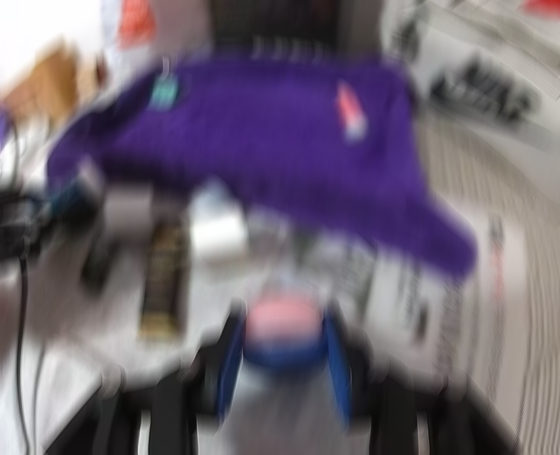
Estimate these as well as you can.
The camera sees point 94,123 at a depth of 23.2 centimeters.
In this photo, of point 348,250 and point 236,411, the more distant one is point 348,250.
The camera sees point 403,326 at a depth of 12.4 centimeters.
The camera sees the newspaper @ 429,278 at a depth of 13.9 centimeters.
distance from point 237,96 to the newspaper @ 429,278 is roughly 26.1 centimeters
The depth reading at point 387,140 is 19.9 centimeters.
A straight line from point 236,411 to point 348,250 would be 10.9 centimeters long.
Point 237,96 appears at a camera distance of 27.1 centimeters.
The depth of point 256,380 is 11.2 centimeters.
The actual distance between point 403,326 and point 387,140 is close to 14.8 centimeters.
